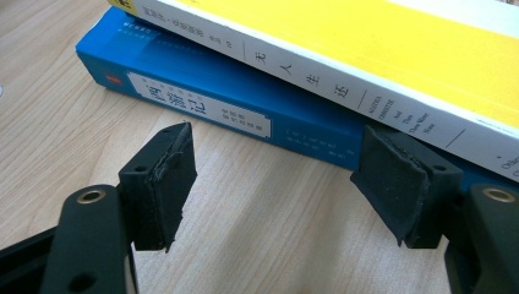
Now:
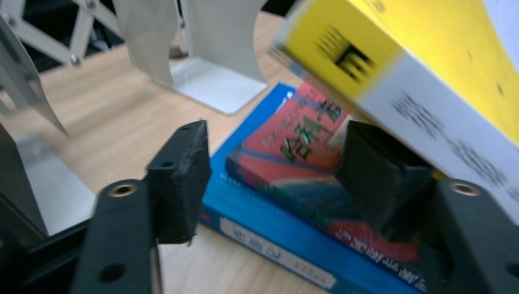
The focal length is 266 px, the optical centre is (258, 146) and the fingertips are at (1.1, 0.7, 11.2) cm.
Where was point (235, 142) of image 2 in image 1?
out of view
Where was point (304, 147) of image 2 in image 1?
out of view
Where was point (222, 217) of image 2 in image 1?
[128, 73]
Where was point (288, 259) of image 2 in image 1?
[215, 109]
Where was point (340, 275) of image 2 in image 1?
[274, 111]
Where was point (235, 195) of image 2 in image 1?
[140, 43]
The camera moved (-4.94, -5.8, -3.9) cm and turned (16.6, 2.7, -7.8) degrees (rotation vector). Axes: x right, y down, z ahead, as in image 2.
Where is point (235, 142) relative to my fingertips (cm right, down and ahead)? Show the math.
Match in image 1: out of view, so can't triangulate
Depth by eye ≈ 22.8 cm
Right of the camera = (x - centre x) · depth / focal length = (235 - 258) · 22.8 / 266 = -2.0 cm
Down from the camera = (y - centre y) · depth / focal length = (142 - 146) · 22.8 / 266 = -0.3 cm
Offset = (right, down, depth) - fingertips = (-2.0, -0.3, 22.8) - (1.1, 0.7, 11.2) = (-3.1, -1.0, 11.6) cm
Between the fingers? no
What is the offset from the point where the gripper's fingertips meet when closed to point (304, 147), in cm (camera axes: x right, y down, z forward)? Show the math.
Match in image 1: out of view, so can't triangulate
Depth by eye ≈ 20.5 cm
Right of the camera = (x - centre x) · depth / focal length = (304 - 258) · 20.5 / 266 = 3.5 cm
Down from the camera = (y - centre y) · depth / focal length = (147 - 146) · 20.5 / 266 = 0.1 cm
Offset = (right, down, depth) - fingertips = (3.5, 0.1, 20.5) - (1.1, 0.7, 11.2) = (2.4, -0.6, 9.3) cm
Between the fingers? no
